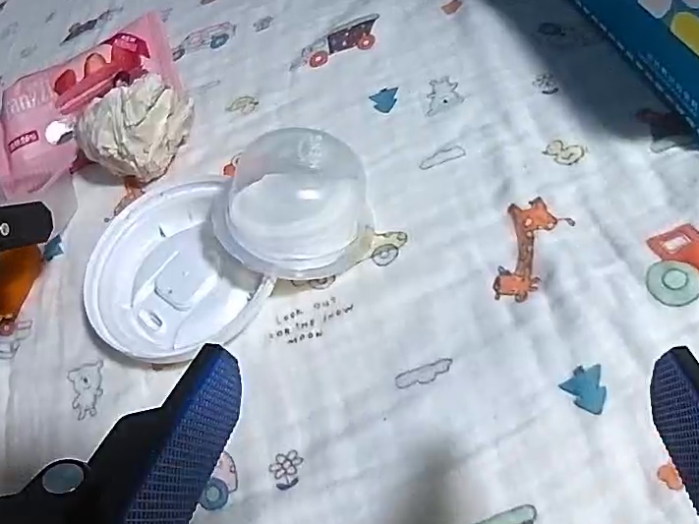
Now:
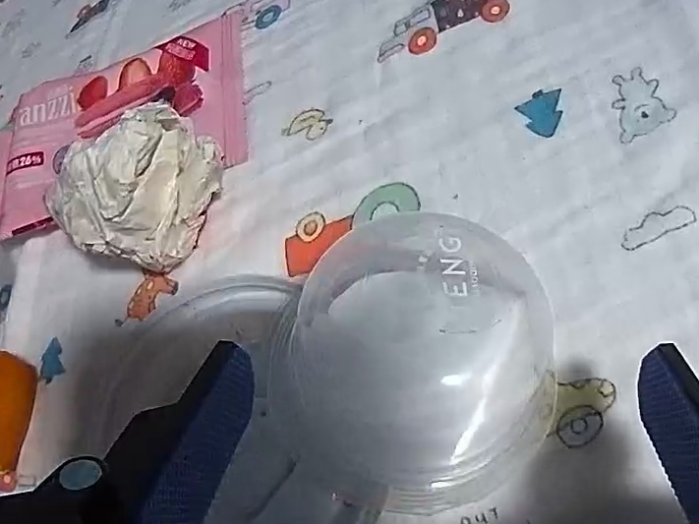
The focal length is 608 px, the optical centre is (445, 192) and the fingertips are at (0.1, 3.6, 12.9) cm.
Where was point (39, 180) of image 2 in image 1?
[36, 151]
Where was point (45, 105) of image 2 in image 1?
[27, 94]
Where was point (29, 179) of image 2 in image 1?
[28, 151]
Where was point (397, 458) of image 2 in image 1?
[277, 253]
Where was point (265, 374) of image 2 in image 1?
[205, 227]
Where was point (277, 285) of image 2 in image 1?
[217, 181]
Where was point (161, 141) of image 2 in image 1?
[165, 90]
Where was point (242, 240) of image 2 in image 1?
[196, 168]
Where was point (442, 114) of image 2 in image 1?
[326, 100]
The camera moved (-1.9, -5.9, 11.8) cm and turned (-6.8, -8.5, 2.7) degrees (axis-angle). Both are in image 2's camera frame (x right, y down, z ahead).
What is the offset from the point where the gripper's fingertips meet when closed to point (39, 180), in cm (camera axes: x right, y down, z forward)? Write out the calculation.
In image 1: (36, 151)
Lens distortion: too large to triangulate
Estimated depth ≈ 21.3 cm
Right of the camera ≈ -17.0 cm
Down from the camera ≈ -0.5 cm
From the fingertips = (right, down, depth) - fingertips = (-17.0, -0.5, 21.3) - (0.1, 3.6, 12.9) = (-17.1, -4.1, 8.4) cm
Would closing now pinch that exact spot? no
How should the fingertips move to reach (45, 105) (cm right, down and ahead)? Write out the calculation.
In image 1: (27, 94)
Lens distortion: too large to triangulate
Estimated depth ≈ 22.4 cm
Right of the camera ≈ -17.7 cm
Down from the camera ≈ -3.8 cm
From the fingertips = (right, down, depth) - fingertips = (-17.7, -3.8, 22.4) - (0.1, 3.6, 12.9) = (-17.8, -7.4, 9.5) cm
Would closing now pinch that exact spot? no
